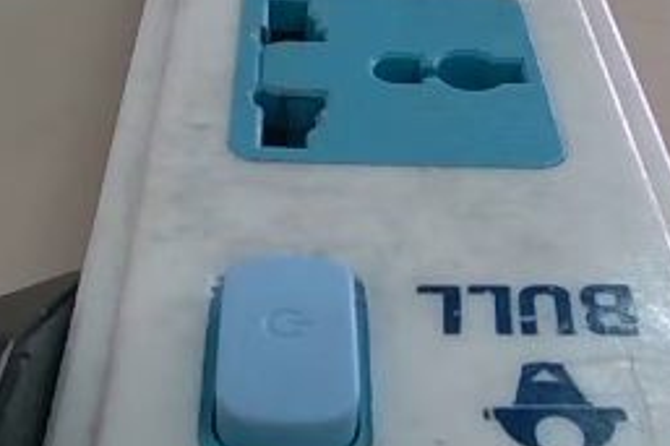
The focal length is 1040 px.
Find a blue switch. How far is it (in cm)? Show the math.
Location: (282, 405)
Edges: (209, 362), (366, 362)
Apparent size = 366 - 209 = 157 px
Actual size ~ 1.2 cm
Distance = focal length * actual size / apparent size = 1040 * 1.2 / 157 = 7.9 cm
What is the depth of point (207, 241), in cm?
9.1
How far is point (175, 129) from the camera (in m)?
0.10
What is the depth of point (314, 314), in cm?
8.1
